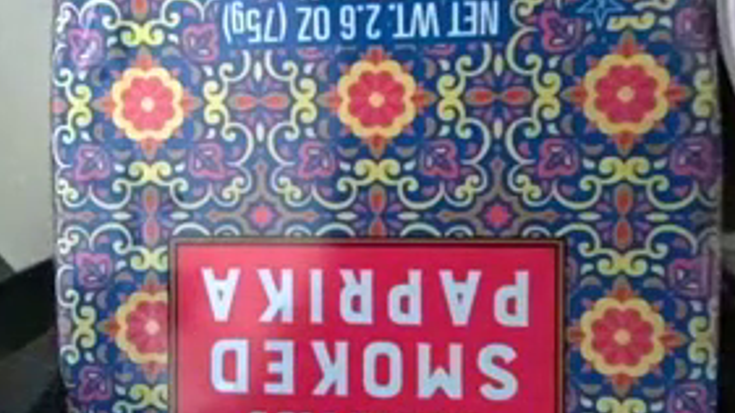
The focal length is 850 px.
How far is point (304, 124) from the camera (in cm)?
7.6
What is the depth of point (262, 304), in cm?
7.8
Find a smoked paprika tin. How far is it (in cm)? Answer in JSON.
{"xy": [385, 69], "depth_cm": 7.5}
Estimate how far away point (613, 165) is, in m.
0.072
